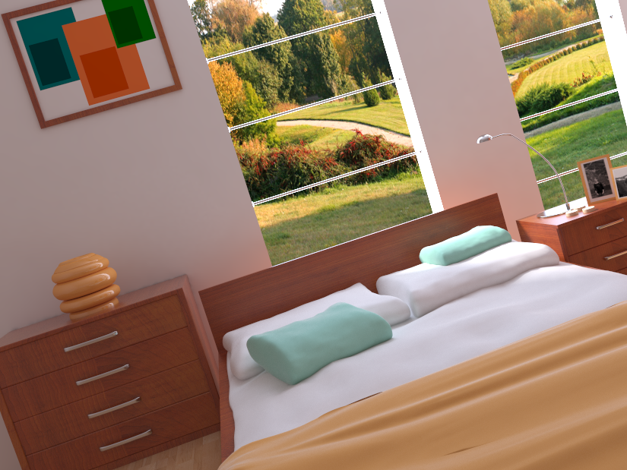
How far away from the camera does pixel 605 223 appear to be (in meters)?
2.70

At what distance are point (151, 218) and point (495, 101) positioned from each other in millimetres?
1766

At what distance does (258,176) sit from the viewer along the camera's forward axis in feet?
17.2

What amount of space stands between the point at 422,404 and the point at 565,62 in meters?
4.34

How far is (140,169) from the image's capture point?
310 centimetres

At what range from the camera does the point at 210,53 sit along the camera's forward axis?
5.11m

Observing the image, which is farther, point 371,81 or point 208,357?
point 371,81

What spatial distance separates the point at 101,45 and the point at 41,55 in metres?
0.26

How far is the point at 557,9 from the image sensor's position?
202 inches

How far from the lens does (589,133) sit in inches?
206

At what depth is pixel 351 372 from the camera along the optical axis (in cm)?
204

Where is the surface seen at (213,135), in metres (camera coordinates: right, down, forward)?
(-0.47, -0.46, 3.13)

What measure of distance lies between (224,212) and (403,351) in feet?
4.47

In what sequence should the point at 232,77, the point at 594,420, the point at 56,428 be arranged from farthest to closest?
the point at 232,77
the point at 56,428
the point at 594,420

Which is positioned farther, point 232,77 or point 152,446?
point 232,77

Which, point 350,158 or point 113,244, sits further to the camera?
point 350,158

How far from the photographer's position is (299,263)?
9.79 feet

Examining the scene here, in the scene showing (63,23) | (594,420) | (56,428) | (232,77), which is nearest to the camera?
(594,420)

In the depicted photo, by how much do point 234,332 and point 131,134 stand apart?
1045 millimetres

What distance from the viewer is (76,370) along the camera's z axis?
273 cm

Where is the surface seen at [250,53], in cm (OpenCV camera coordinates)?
(-48, -140, 518)

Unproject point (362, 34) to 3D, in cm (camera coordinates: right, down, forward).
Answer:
(39, -158, 526)

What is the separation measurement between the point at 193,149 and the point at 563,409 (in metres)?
2.17
